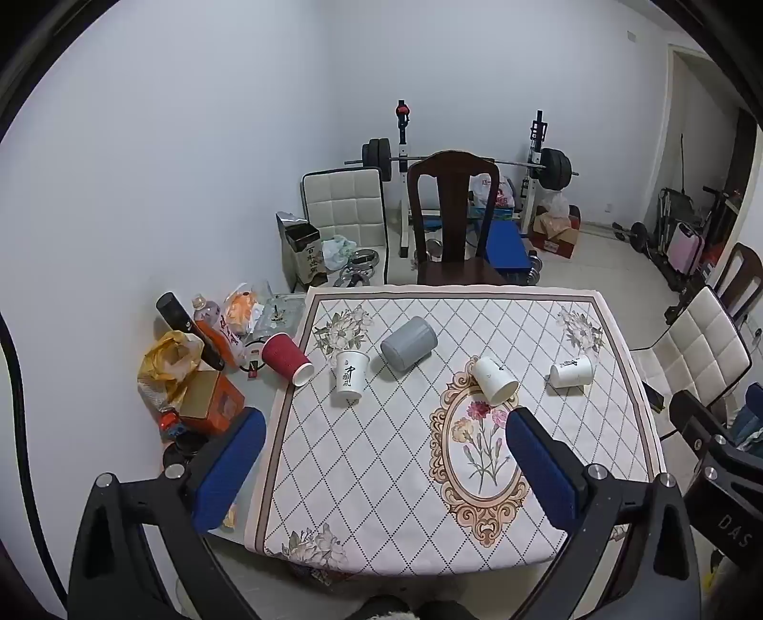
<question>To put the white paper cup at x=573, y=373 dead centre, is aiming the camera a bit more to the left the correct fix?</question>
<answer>no</answer>
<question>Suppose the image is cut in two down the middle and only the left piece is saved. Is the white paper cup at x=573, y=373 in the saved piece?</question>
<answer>no</answer>
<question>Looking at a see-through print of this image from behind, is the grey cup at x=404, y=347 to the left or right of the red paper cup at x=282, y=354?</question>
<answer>left</answer>
